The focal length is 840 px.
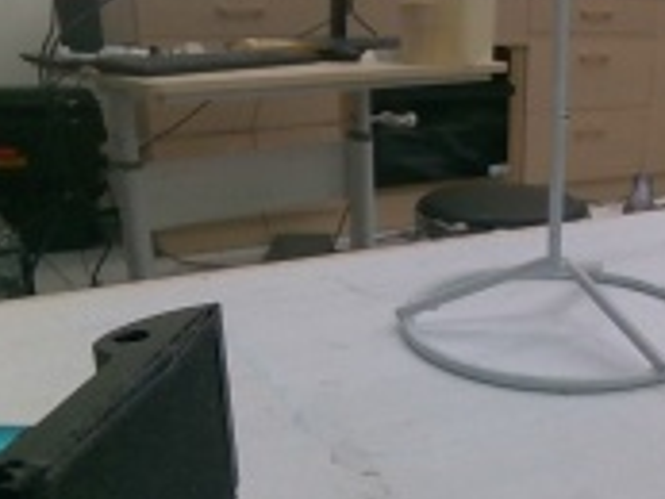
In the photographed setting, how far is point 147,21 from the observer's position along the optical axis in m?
2.476

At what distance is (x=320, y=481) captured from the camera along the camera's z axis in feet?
0.820

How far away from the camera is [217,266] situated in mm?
2581

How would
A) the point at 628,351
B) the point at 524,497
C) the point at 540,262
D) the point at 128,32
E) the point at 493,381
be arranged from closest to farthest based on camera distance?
the point at 524,497
the point at 493,381
the point at 628,351
the point at 540,262
the point at 128,32

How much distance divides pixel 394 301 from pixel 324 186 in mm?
1744

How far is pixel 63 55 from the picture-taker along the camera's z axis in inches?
68.00

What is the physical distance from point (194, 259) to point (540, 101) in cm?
130.4

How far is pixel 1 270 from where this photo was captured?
1.639 metres

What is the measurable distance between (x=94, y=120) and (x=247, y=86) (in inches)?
52.78

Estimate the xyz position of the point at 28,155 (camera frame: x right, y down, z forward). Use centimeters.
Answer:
(-86.2, -26.6, 265.3)

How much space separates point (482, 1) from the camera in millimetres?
1699

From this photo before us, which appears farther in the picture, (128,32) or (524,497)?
(128,32)

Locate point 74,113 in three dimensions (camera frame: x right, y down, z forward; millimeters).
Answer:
(-727, -389, 2633)

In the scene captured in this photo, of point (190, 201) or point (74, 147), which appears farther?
point (74, 147)

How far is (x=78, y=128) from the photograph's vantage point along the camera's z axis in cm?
265.8

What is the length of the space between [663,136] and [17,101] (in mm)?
2229

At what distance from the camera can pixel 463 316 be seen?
375 mm

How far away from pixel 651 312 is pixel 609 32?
9.324 feet

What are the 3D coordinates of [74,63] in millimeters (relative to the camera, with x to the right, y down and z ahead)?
(-442, -325, 1608)

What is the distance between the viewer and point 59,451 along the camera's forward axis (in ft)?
0.213

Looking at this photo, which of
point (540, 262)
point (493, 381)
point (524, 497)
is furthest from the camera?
point (540, 262)

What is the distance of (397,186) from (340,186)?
0.684m

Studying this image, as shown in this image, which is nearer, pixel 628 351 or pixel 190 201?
pixel 628 351
